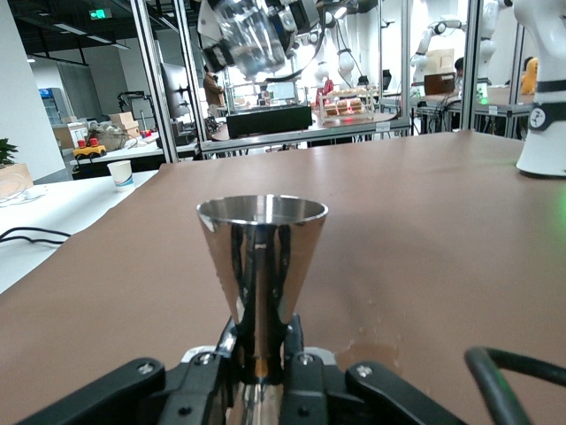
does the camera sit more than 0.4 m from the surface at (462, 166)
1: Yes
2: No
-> 1
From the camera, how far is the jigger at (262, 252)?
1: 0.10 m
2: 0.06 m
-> 1
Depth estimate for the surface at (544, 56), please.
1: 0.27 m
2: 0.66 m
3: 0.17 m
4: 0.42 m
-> 2
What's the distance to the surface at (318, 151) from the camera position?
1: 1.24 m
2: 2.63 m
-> 1
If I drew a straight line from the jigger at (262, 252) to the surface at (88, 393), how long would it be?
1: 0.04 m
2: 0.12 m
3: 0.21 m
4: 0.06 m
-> 4
